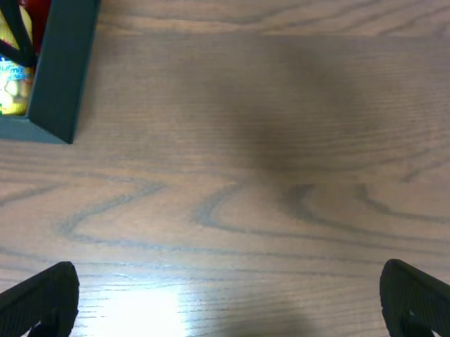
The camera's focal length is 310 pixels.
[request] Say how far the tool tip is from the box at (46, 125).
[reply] About 26 cm.
